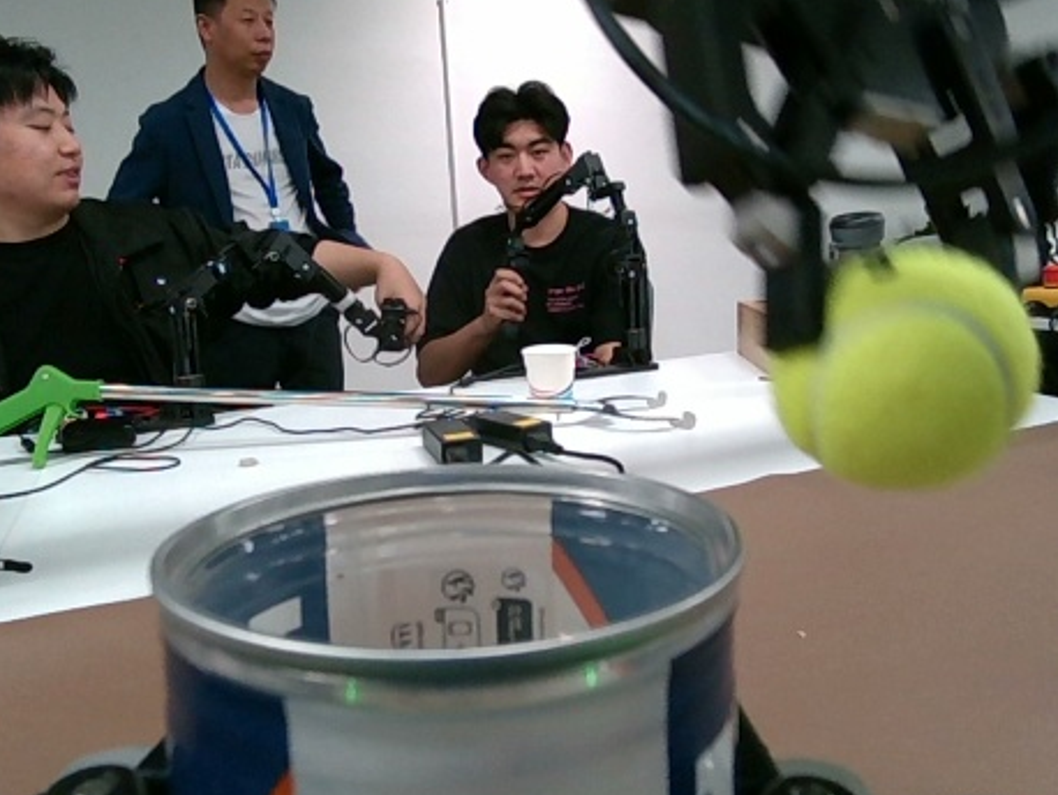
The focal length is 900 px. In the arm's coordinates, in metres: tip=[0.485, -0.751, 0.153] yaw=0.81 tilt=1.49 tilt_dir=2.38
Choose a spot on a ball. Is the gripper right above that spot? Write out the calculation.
Ball: at (909, 363)
Spot straight below the gripper: (479, 729)
Gap right in the picture ≈ 0.118 m
Gap up in the picture ≈ 0.097 m
Picture right, in the arm's axes = (cos(yaw), sin(yaw)) = (cos(0.81), sin(0.81)) = (0.689, 0.724)
Picture up, in the arm's axes = (-sin(yaw), cos(yaw)) = (-0.724, 0.689)
Move = gap right × picture right + gap up × picture up = 0.118 × (0.689, 0.724) + 0.097 × (-0.724, 0.689) = (0.011, 0.152) m
New position = tip + move = (0.485, -0.751) + (0.011, 0.152) = (0.496, -0.599) m
Length of the move = √(0.011² + 0.152²) = 0.152 m
Lined up (within 0.02 m)? 0.152 ≥ 0.02, so no
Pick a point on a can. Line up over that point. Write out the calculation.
Can: at (446, 706)
Spot straight below the gripper: (479, 729)
Gap right in the picture ≈ 0.004 m
Gap up in the picture ≈ -0.072 m (measured parallel to the ground, though from here the point appears above the landing spot)
Picture right, in the arm's axes = (cos(yaw), sin(yaw)) = (cos(0.81), sin(0.81)) = (0.689, 0.724)
Picture up, in the arm's axes = (-sin(yaw), cos(yaw)) = (-0.724, 0.689)
Move = gap right × picture right + gap up × picture up = 0.004 × (0.689, 0.724) + (-0.072) × (-0.724, 0.689) = (0.055, -0.047) m
New position = tip + move = (0.485, -0.751) + (0.055, -0.047) = (0.540, -0.798) m
Length of the move = √(0.055² + (-0.047)²) = 0.072 m
Lined up before moving (within 0.02 m)? 0.072 ≥ 0.02, so no
